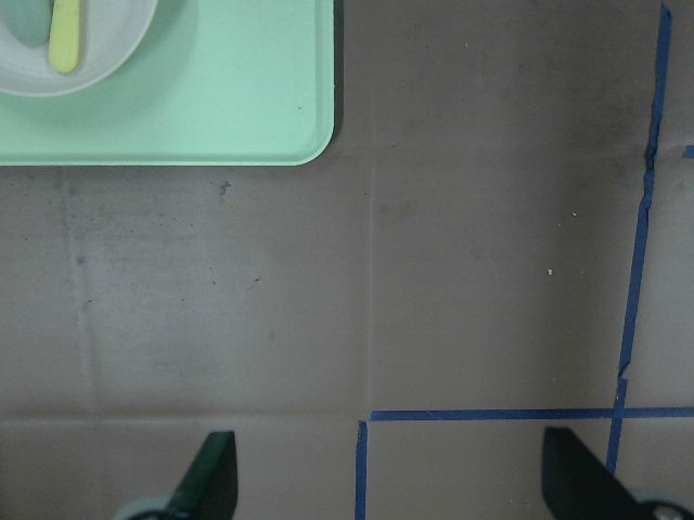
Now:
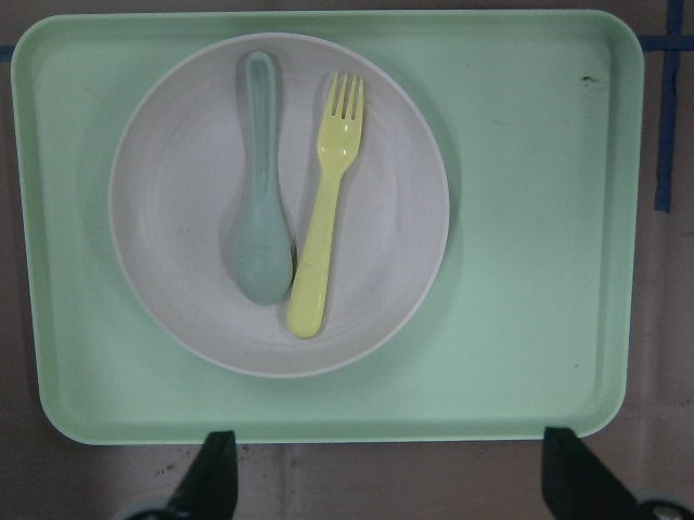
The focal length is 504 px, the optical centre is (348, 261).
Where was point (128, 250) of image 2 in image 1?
out of view
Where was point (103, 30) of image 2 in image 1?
out of view
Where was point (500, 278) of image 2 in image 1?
[231, 27]
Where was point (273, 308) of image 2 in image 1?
[41, 50]
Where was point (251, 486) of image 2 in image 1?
[37, 210]
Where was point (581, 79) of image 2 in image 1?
out of view
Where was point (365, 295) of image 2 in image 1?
[117, 40]
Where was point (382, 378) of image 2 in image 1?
[138, 116]
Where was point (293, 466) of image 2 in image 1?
[72, 194]
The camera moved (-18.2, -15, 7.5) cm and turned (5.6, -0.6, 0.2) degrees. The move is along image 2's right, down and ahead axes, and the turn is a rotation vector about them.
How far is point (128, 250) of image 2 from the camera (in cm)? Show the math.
In image 1: out of view, so can't triangulate
Depth by eye ~ 29.8 cm
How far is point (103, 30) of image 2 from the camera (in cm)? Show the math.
In image 1: out of view, so can't triangulate
Depth by eye ~ 30.3 cm
